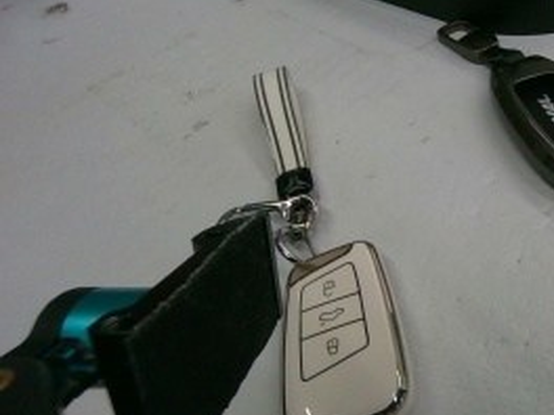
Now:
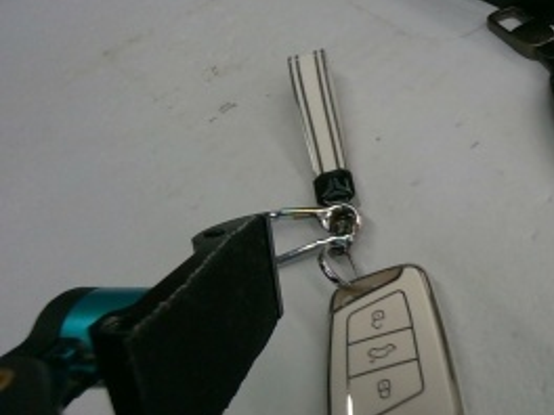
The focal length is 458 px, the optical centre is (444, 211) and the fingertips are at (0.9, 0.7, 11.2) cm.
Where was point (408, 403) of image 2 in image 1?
[353, 357]
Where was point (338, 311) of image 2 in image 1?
[294, 284]
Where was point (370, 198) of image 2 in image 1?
[329, 192]
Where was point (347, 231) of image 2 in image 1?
[305, 219]
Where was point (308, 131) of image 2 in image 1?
[270, 137]
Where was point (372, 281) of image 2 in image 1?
[325, 258]
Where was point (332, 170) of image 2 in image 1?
[293, 169]
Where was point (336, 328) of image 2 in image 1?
[292, 298]
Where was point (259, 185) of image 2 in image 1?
[228, 189]
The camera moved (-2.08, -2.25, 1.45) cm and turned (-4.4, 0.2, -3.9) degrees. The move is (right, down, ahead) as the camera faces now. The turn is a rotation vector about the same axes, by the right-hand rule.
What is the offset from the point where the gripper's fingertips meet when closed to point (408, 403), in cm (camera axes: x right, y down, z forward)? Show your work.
In image 1: (353, 357)
Lens distortion: small
Corrected for the turn = (353, 357) rotated by (4.4, -0.2, 3.9) degrees = (345, 313)
Disparity in y = 313 - 403 = -90 px
Pixels from centre = 313 - 211 = 102 px
Depth = (focal length * move down - pixels from centre * move ahead) / disparity = (458 * (-2.25) - 102 * 1.45) / (-90) = (-1030.5 - 147.9) / (-90) = -1178.4 / (-90) = 13.1 cm
Right of the camera = (x - centre x) * depth / focal length = (408 - 444) * 13.1 / 458 = -1.0 cm
Down from the camera = (y - centre y) * depth / focal length = (403 - 211) * 13.1 / 458 = 5.5 cm
From the fingertips = (right, down, depth) - fingertips = (-1.0, 5.5, 13.1) - (0.9, 0.7, 11.2) = (-1.9, 4.8, 1.9) cm
Between the fingers? no
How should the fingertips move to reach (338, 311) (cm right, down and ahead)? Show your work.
In image 1: (294, 284)
Lens distortion: small
Corrected for the turn = (294, 284) rotated by (4.4, -0.2, 3.9) degrees = (290, 238)
Disparity in y = 238 - 311 = -73 px
Pixels from centre = 238 - 211 = 27 px
Depth = (focal length * move down - pixels from centre * move ahead) / disparity = (458 * (-2.25) - 27 * 1.45) / (-73) = (-1030.5 - 39.15) / (-73) = -1069.65 / (-73) = 14.7 cm
Right of the camera = (x - centre x) * depth / focal length = (338 - 444) * 14.7 / 458 = -3.4 cm
Down from the camera = (y - centre y) * depth / focal length = (311 - 211) * 14.7 / 458 = 3.2 cm
From the fingertips = (right, down, depth) - fingertips = (-3.4, 3.2, 14.7) - (0.9, 0.7, 11.2) = (-4.3, 2.5, 3.5) cm
Between the fingers? no
